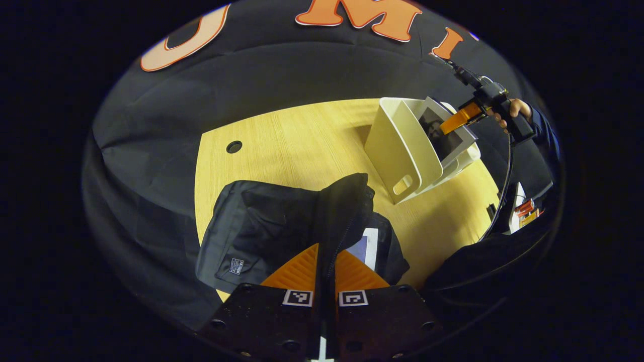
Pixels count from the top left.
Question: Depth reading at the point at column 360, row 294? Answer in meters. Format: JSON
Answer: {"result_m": 0.057}

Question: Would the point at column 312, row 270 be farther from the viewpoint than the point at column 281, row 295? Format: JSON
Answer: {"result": true}

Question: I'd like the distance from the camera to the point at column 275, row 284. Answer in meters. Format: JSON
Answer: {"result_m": 0.069}

